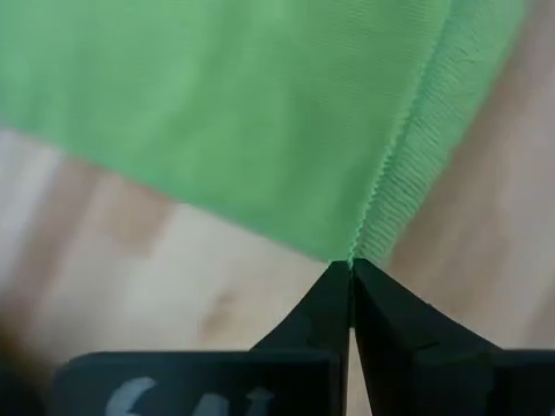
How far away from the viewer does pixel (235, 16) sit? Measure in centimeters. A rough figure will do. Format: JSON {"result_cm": 19}
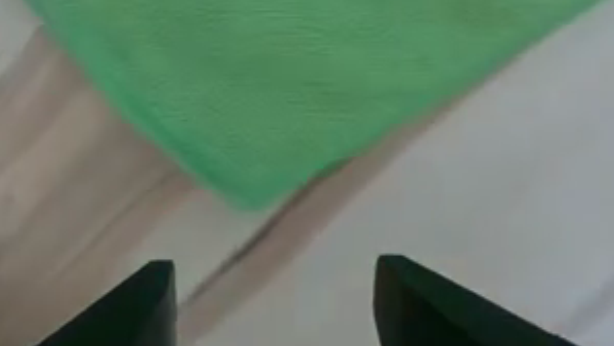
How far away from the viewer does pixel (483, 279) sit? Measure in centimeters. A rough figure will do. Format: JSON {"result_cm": 20}
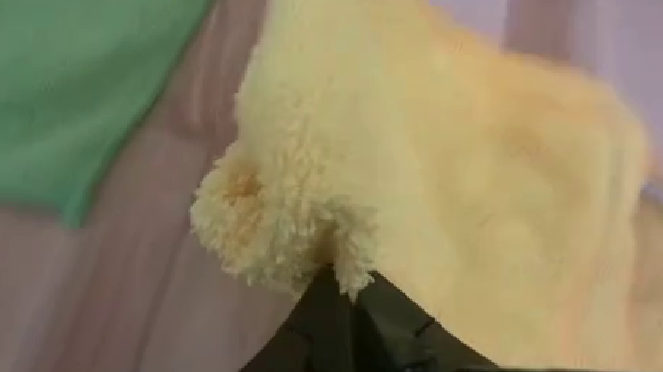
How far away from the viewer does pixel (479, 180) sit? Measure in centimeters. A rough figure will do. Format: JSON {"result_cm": 16}
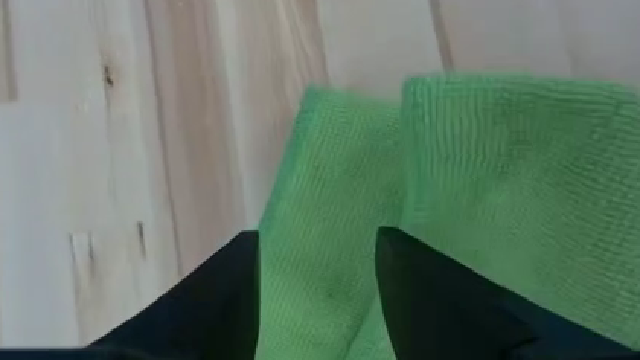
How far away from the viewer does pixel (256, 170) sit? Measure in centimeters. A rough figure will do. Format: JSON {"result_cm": 20}
